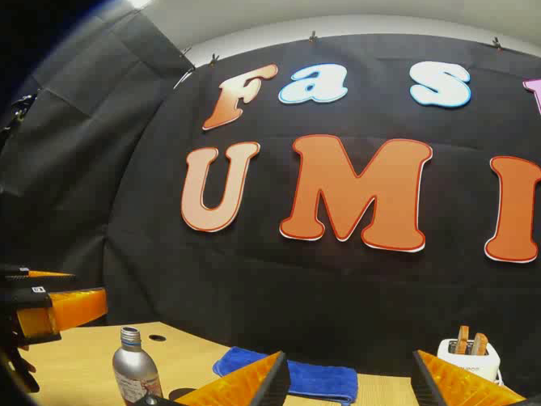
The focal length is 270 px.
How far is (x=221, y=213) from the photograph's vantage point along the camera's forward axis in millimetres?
786

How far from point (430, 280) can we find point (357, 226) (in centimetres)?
23.2

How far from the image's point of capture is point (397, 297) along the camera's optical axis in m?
0.505

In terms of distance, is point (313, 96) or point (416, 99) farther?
point (313, 96)

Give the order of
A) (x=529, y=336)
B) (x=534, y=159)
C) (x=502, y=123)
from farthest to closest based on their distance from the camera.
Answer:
(x=502, y=123), (x=534, y=159), (x=529, y=336)

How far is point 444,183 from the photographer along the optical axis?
51.1 centimetres

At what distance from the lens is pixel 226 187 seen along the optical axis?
805mm

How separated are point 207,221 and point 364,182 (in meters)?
0.489

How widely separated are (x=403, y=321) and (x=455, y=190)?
0.388m

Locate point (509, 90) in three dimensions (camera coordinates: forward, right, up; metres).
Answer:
(0.474, 0.678, 0.469)

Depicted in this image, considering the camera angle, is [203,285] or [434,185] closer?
[434,185]

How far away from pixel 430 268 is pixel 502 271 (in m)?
0.188

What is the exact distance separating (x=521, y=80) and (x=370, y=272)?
0.904 m

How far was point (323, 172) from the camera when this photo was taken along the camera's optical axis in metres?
0.667

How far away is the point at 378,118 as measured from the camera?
2.117ft

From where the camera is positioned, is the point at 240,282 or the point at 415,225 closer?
the point at 415,225

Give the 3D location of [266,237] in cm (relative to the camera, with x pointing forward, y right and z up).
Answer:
(69.6, -1.2, -10.4)

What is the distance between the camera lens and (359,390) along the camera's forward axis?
1.362ft

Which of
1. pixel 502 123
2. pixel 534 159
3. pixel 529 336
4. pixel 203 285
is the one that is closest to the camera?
pixel 529 336

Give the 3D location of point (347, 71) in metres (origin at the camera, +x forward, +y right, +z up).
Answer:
(0.757, 0.216, 0.526)

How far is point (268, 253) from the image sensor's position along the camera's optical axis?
2.234 ft

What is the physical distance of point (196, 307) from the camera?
29.77 inches

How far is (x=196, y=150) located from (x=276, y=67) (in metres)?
0.468
